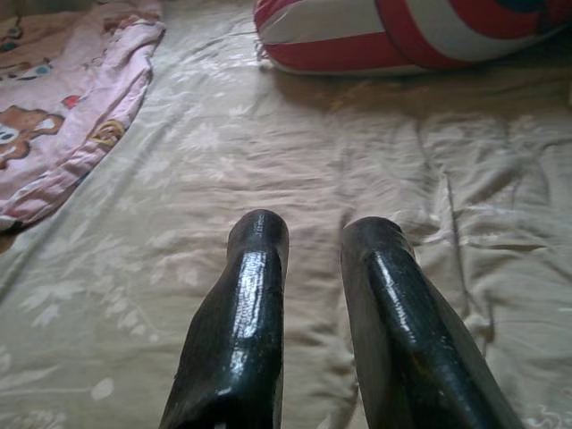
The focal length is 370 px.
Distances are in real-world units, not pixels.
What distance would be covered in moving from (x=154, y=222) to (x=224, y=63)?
1.723 feet

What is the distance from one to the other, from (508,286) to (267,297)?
15.29 inches

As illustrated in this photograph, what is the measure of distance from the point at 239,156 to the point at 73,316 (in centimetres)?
33.1

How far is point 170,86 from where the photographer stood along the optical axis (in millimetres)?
823

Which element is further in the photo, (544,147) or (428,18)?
(428,18)

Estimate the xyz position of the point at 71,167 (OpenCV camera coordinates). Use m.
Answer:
(-0.355, -0.078, 0.594)

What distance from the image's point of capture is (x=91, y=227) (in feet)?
1.71

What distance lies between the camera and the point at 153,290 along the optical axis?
43.1 cm

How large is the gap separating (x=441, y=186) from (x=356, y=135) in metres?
0.17

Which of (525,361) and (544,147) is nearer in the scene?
(525,361)

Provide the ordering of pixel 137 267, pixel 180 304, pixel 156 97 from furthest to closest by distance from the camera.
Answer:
pixel 156 97 > pixel 137 267 > pixel 180 304

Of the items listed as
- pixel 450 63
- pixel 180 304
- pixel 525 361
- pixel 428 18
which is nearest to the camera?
pixel 525 361

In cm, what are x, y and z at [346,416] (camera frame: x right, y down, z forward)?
(5.2, 17.5, 31.3)

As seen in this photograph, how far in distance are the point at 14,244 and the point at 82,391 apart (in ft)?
0.89

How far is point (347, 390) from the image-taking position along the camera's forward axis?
327 millimetres

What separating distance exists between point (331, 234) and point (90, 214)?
36.0 cm

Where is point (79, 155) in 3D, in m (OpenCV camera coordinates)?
(-0.352, -0.100, 0.614)

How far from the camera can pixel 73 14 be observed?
1.15 m

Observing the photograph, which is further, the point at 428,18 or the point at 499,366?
the point at 428,18

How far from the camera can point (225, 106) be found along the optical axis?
0.73 metres

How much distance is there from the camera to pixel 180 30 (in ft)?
3.57

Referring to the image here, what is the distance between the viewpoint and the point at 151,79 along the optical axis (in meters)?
0.85

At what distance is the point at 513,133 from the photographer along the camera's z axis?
1.824 feet
